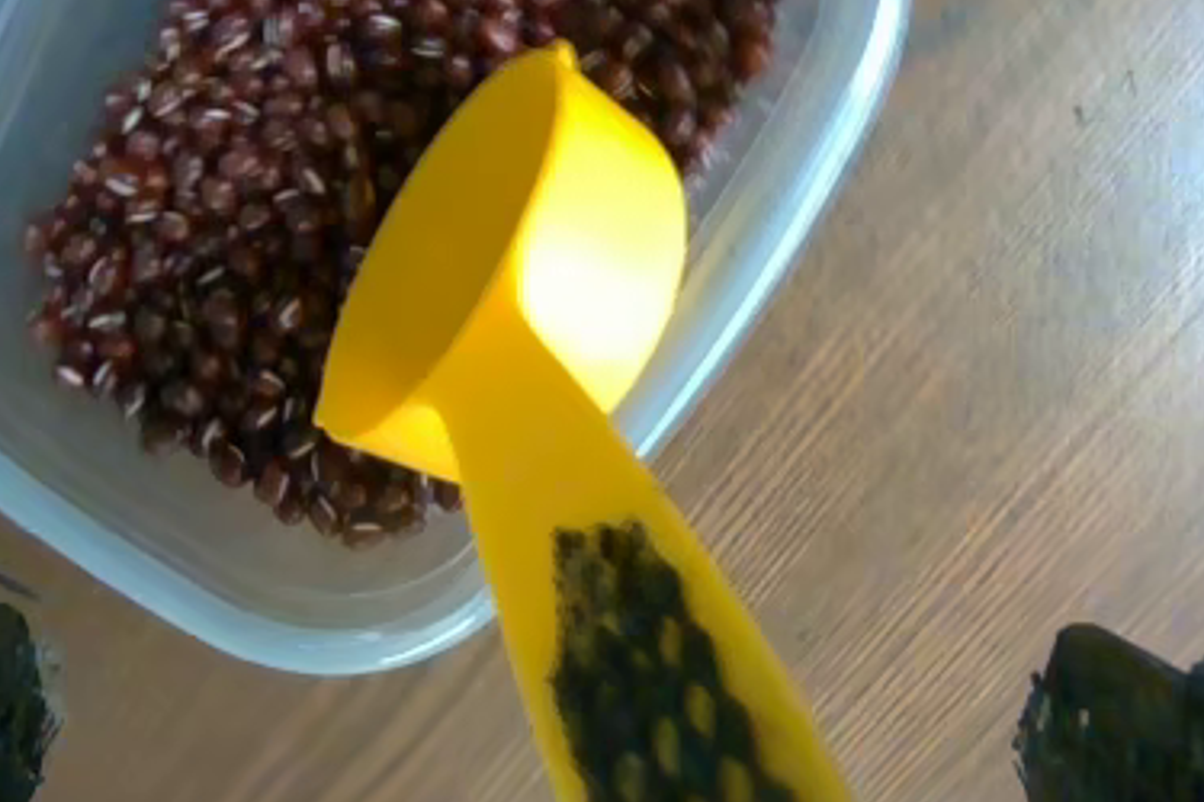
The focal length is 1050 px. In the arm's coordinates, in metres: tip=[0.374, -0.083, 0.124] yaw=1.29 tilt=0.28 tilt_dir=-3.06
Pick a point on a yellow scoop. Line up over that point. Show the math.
Yellow scoop: pixel (524, 267)
Where the gripper would land: (611, 345)
Offset right in the image ≈ -0.006 m
Offset up in the image ≈ 0.032 m
Image right, in the arm's axes = (cos(yaw), sin(yaw)) = (cos(1.29), sin(1.29)) = (0.277, 0.961)
Image up, in the arm's axes = (-sin(yaw), cos(yaw)) = (-0.961, 0.277)
Move = offset right × image right + offset up × image up = -0.006 × (0.277, 0.961) + 0.032 × (-0.961, 0.277) = (-0.032, 0.003) m
Target = tip + move = (0.374, -0.083) + (-0.032, 0.003) = (0.342, -0.080) m
Length of the move = √((-0.032)² + 0.003²) = 0.032 m
Lined up already (within 0.02 m)? 0.032 ≥ 0.02, so no
